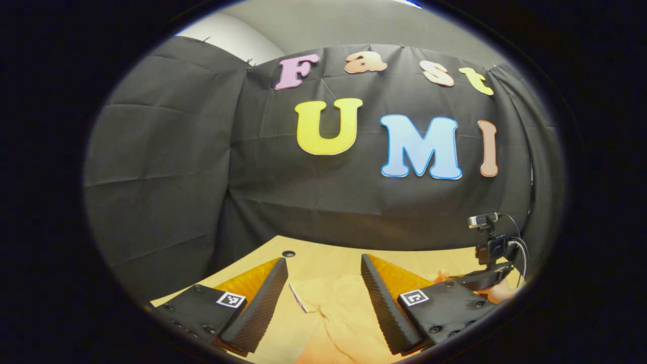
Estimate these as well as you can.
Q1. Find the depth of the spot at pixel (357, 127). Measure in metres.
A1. 0.460 metres

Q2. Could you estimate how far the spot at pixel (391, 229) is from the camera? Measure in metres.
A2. 0.463 metres

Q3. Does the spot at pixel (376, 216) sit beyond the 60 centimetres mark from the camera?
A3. No

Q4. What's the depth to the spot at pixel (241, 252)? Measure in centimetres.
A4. 63.5 centimetres

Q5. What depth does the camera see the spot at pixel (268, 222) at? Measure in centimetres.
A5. 57.7 centimetres

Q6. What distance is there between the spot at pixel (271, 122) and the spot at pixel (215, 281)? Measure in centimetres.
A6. 59.5 centimetres

